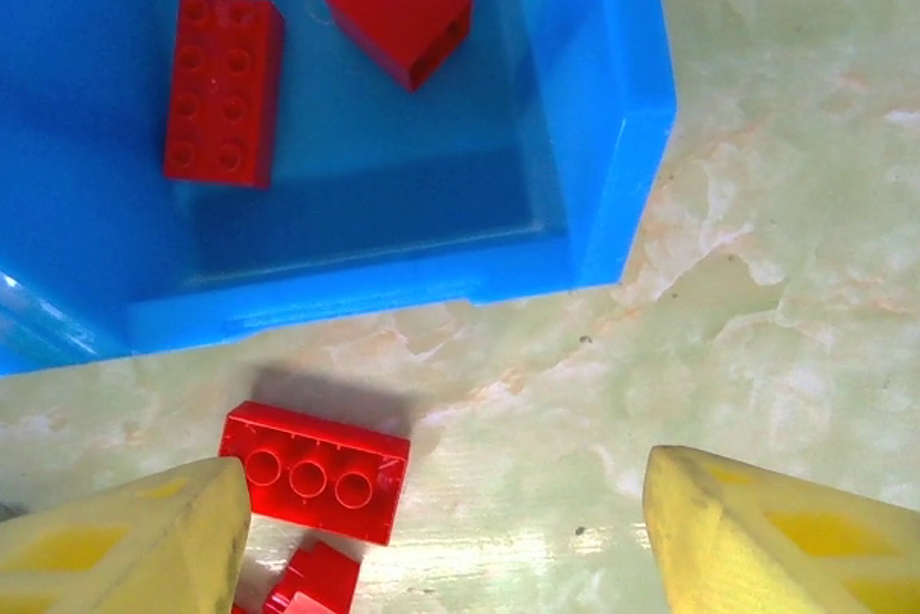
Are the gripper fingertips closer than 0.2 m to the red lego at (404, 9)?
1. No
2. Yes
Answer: 2
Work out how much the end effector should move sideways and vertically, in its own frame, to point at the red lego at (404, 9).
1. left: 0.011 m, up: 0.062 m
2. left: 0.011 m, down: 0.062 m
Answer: 1
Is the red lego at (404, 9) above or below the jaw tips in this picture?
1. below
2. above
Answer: 2
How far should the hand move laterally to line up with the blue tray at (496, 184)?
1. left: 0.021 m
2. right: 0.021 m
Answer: 2
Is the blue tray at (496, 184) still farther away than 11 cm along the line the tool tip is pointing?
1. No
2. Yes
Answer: 2
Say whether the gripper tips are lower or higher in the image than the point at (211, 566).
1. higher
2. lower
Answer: 1
